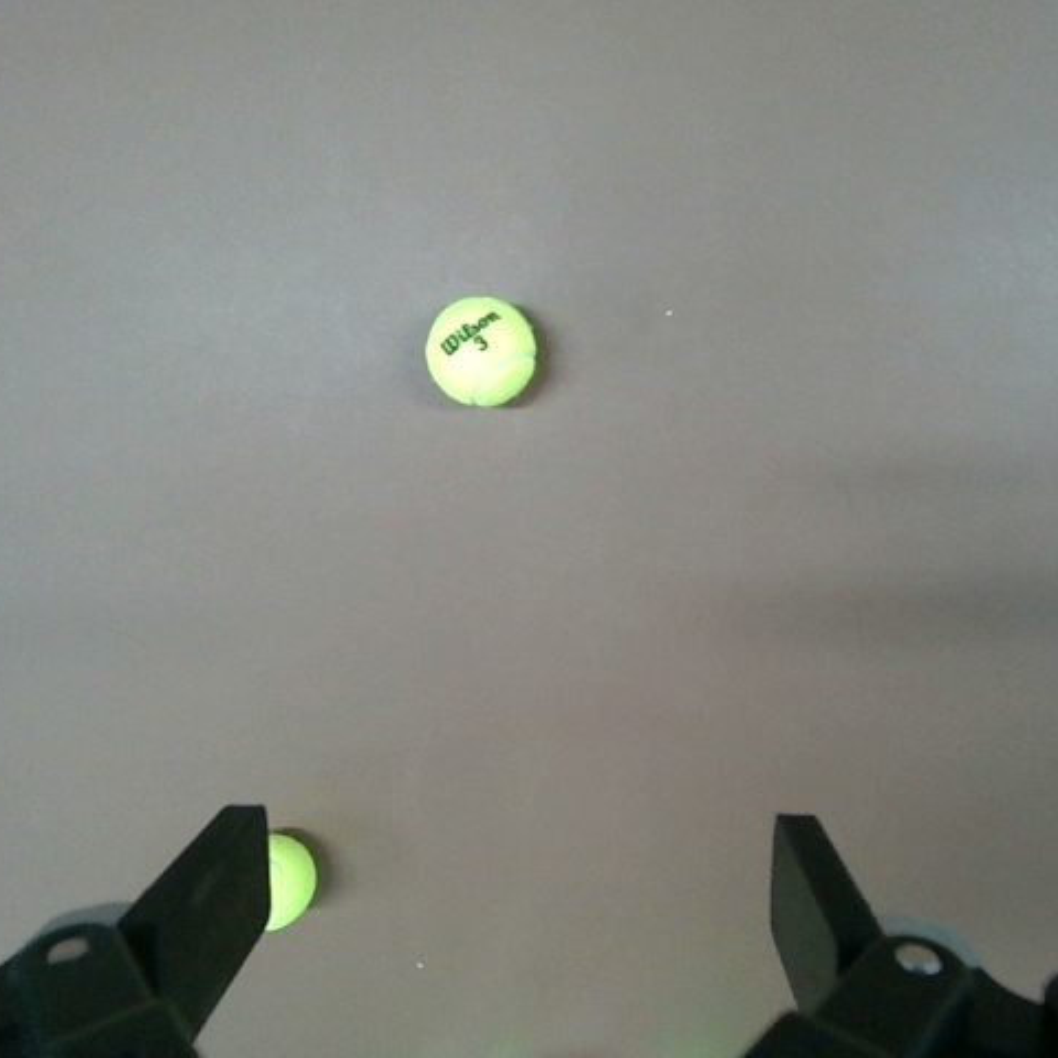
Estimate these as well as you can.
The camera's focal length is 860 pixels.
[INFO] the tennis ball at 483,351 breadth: 7 centimetres
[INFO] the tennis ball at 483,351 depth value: 52 centimetres
